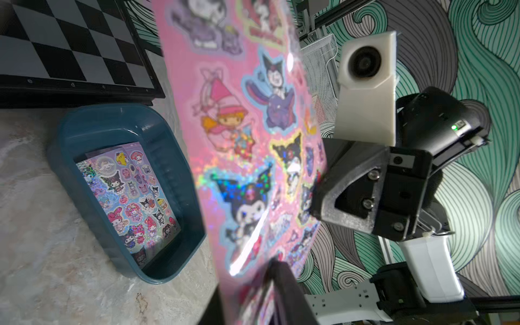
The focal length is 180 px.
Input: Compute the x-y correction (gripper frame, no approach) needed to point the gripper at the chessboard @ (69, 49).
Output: 25.3 cm left; 10.9 cm up
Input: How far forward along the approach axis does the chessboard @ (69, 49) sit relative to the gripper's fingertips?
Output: 22.5 cm
